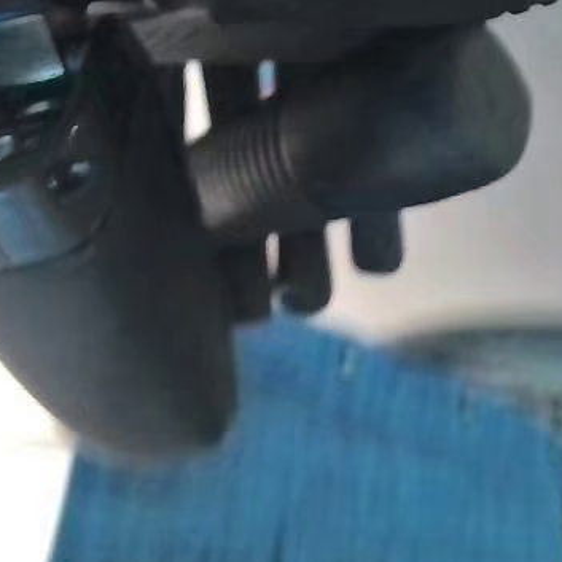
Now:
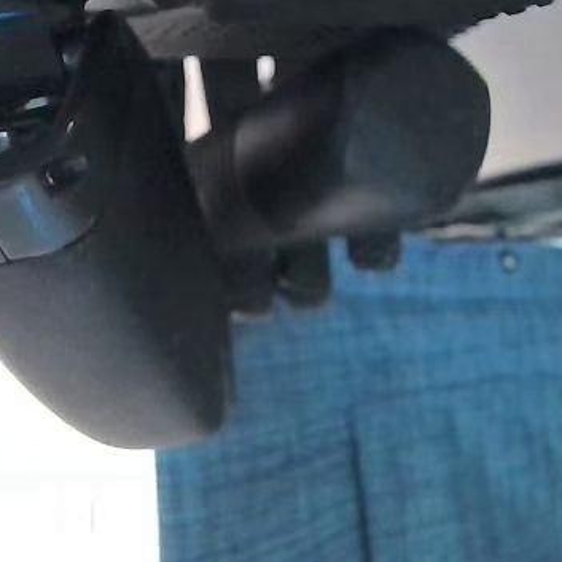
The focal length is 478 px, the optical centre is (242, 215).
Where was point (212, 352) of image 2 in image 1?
on the gripper
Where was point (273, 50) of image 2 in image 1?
on the gripper
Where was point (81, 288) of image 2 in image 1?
on the gripper
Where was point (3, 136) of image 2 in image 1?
on the gripper
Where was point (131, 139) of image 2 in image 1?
on the gripper
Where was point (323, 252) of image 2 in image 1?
on the gripper
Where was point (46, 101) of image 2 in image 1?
on the gripper
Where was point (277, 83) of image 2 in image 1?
on the gripper
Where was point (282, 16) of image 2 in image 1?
on the gripper
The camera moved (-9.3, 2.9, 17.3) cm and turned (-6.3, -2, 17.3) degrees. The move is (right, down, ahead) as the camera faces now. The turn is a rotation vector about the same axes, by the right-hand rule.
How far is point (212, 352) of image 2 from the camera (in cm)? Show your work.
In image 1: it moves with the camera, so can't triangulate
Estimated depth: about 8.8 cm
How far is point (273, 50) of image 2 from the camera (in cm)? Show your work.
In image 1: it moves with the camera, so can't triangulate
Estimated depth: about 7.9 cm
